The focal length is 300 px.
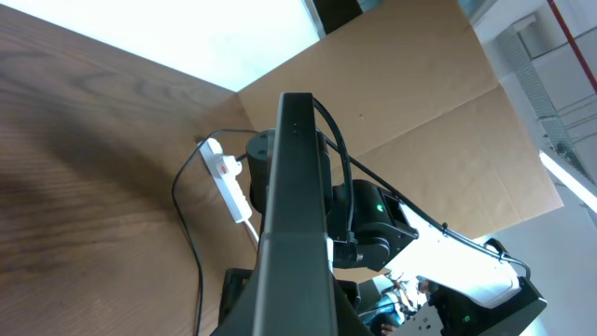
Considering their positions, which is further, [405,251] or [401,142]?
[401,142]

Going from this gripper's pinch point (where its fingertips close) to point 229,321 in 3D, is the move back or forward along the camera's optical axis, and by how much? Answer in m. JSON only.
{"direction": "back", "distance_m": 0.033}

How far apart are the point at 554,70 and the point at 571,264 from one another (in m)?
2.067

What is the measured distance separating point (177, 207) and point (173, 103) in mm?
277

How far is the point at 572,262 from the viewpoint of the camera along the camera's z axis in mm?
3238

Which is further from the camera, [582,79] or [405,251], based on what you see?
[582,79]

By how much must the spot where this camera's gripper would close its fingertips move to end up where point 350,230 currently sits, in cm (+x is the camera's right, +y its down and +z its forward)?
(4.5, 2.2, 17.8)

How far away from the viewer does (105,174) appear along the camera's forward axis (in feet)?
1.403

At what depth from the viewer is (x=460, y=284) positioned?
340 millimetres

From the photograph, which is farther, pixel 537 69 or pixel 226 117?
pixel 537 69

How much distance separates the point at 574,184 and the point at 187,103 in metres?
3.799

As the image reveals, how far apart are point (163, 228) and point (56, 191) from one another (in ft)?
0.534

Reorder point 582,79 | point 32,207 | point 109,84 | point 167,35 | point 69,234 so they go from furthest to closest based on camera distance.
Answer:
point 582,79 → point 167,35 → point 109,84 → point 69,234 → point 32,207

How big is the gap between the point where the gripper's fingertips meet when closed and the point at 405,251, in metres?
0.233

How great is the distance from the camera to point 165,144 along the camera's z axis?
59.1cm

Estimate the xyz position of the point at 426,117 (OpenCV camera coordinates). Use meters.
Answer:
(0.408, -0.165, 0.979)

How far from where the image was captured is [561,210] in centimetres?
324.4

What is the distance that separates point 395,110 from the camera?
998 millimetres

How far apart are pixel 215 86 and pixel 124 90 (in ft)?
1.454

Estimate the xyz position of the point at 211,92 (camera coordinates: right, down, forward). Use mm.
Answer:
(-274, -230, 925)

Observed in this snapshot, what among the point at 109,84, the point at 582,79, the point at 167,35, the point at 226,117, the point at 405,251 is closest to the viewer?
the point at 405,251

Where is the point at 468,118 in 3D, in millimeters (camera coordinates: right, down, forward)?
(531, -159, 953)

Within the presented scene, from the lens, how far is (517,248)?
3.354 meters

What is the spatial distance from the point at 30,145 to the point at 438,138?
3.241 ft

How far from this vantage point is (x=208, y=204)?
63.2 cm

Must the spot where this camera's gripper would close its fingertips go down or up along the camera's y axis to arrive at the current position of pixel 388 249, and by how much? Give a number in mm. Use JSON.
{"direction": "down", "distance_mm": 43}

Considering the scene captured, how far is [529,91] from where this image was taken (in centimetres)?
324.9
